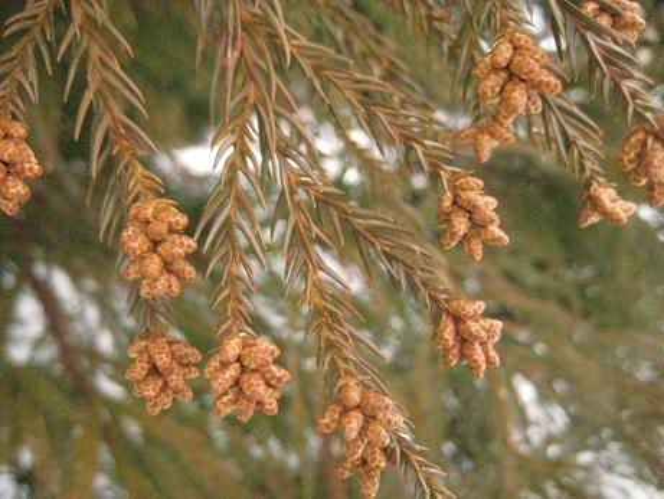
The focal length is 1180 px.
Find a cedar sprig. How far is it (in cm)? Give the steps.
Position in the image: (235, 219)
Edges: (229, 332), (247, 84)
Size in the image = sqrt((247 - 229)**2 + (332 - 84)**2) = 249 px
True size ~ 5.6 cm
Depth = focal length * true size / size in the image = 1180 * 5.6 / 249 = 26.5 cm
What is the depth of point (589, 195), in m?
0.28
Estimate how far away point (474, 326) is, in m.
0.26
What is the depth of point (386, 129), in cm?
28.5
